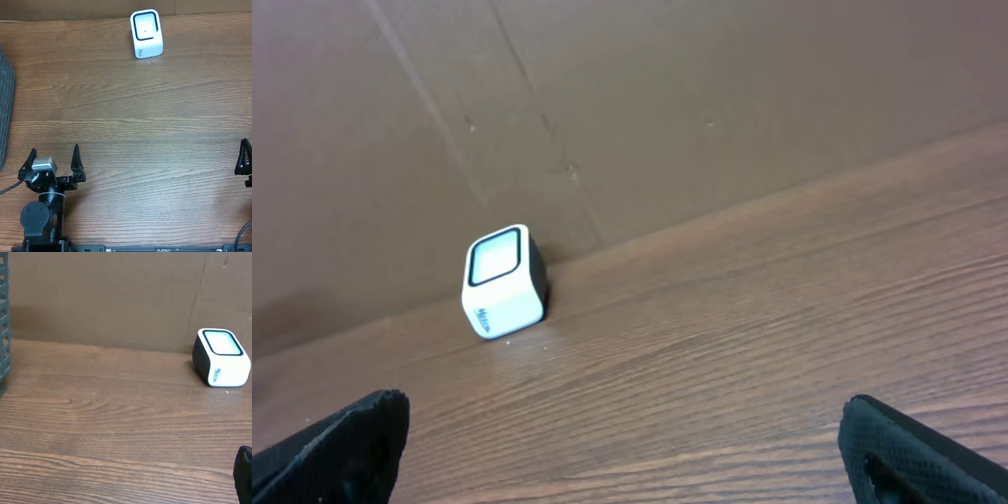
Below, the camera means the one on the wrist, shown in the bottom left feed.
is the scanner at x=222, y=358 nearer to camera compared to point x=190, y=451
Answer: no
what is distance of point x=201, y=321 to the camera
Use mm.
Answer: 595 millimeters
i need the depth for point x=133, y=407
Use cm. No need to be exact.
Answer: 40 centimeters
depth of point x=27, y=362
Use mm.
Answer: 505 millimeters
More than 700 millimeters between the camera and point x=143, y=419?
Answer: no
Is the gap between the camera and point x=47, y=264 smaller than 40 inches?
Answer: yes
